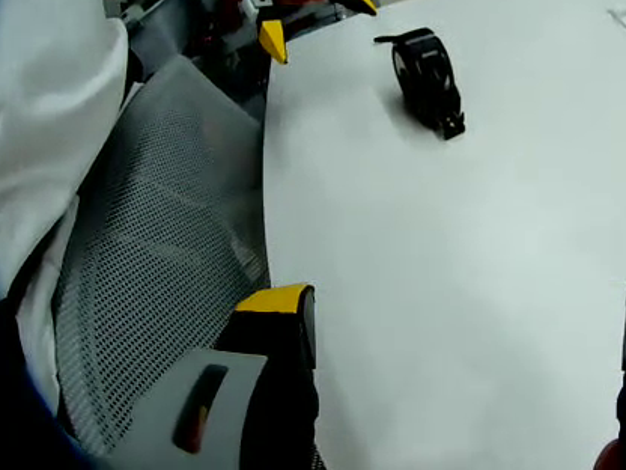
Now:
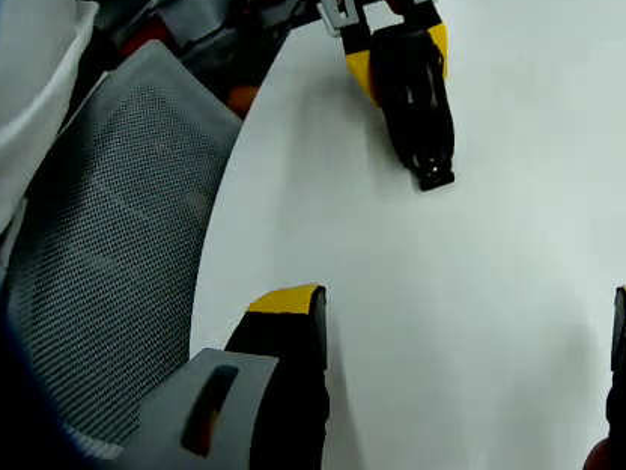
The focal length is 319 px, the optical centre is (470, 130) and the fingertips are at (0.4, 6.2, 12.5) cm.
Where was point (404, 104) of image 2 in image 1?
[432, 81]
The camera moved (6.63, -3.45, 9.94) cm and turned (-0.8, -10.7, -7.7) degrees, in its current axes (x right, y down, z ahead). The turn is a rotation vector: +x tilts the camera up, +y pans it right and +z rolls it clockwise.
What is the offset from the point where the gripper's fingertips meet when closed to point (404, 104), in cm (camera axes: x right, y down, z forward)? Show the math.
Match in image 1: (432, 81)
Lens distortion: small
Without the rotation = (432, 81) rotated by (0.8, 10.7, 7.7) degrees = (499, 76)
Parallax in x = 499 − 404 = 95 px
Pixels from centre = 499 − 470 = 29 px
Depth = (focal length × move right − pixels from centre × move ahead) / parallax = (319 × 6.63 − 29 × 9.94) / 95 = (2114.97 − 288.26) / 95 = 1826.71 / 95 = 19.2 cm
Right of the camera = (x − centre x) × depth / focal length = (404 − 470) × 19.2 / 319 = -4.0 cm
Down from the camera = (y − centre y) × depth / focal length = (104 − 130) × 19.2 / 319 = -1.6 cm
Offset = (right, down, depth) − fingertips = (-4.0, -1.6, 19.2) − (0.4, 6.2, 12.5) = (-4.4, -7.8, 6.7) cm
Is that point where the fingertips would close? no
